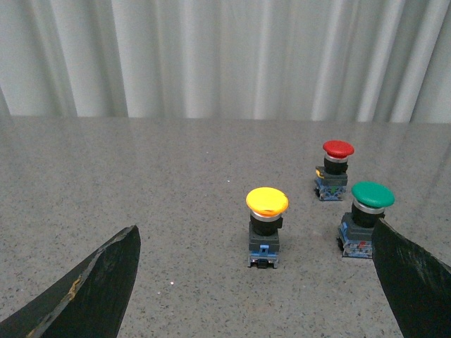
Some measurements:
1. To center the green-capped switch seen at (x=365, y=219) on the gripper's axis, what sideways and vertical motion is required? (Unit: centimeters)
12.7 centimeters right, then 10.5 centimeters down.
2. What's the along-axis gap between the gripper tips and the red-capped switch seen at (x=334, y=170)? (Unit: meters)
Around 0.238 meters.
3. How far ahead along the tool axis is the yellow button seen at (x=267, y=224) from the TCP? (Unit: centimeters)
Around 12.3 centimeters.
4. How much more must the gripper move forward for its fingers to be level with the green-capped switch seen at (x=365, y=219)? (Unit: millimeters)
Around 135 millimeters.
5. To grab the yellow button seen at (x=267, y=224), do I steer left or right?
Right.
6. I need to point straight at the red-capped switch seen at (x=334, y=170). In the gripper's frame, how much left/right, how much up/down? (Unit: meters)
0.132 meters right, then 0.108 meters down.
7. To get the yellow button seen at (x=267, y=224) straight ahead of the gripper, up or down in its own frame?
Down.
